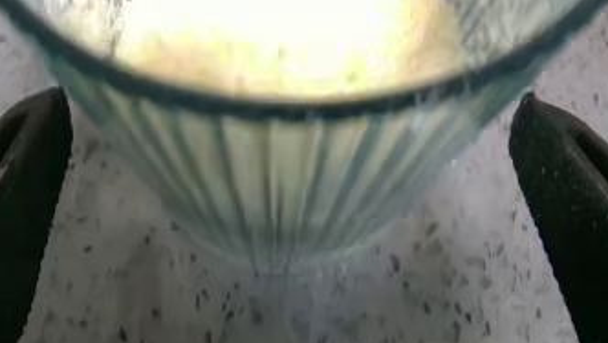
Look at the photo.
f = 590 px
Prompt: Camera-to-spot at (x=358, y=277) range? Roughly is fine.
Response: approximately 16 cm

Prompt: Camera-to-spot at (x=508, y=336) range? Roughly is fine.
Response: approximately 15 cm

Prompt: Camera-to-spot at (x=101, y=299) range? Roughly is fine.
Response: approximately 15 cm

